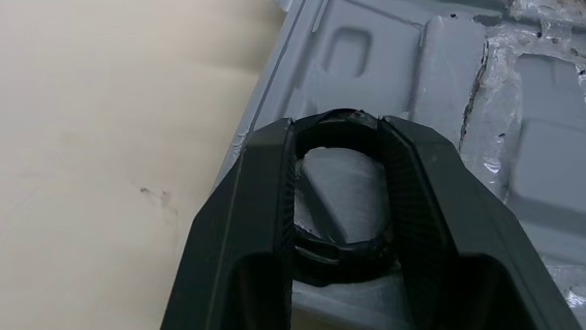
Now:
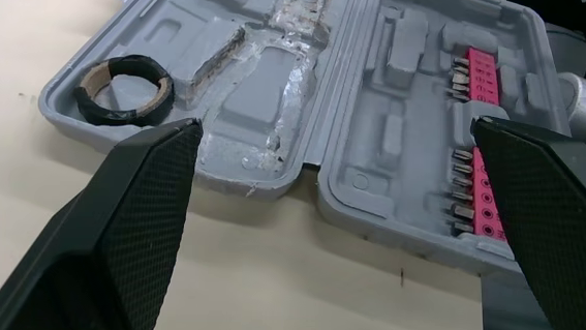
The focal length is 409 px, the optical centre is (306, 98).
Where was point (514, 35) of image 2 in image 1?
out of view
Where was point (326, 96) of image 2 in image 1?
out of view
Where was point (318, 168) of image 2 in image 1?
out of view
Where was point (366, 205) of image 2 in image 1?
out of view
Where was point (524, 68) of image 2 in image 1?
out of view
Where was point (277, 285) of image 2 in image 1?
out of view
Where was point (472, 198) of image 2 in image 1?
out of view
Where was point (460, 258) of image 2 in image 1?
out of view
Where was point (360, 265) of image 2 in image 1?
out of view
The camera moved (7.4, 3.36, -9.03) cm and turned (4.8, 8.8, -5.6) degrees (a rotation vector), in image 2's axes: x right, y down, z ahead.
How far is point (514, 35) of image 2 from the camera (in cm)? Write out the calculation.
Same point in image 1: out of view, so can't triangulate
Depth ≈ 27.7 cm
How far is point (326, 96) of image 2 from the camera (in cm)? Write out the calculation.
Same point in image 1: out of view, so can't triangulate
Depth ≈ 20.5 cm
